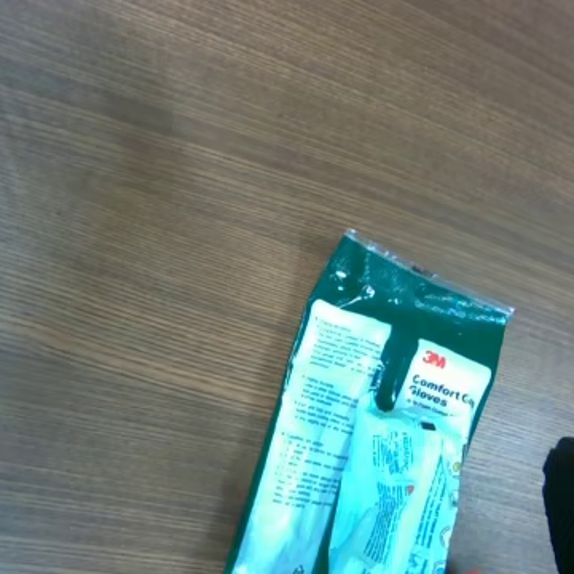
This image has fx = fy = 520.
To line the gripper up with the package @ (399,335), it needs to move 7.5 cm to the right.
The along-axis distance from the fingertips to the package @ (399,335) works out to 20.0 cm.
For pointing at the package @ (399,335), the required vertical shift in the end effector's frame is down.
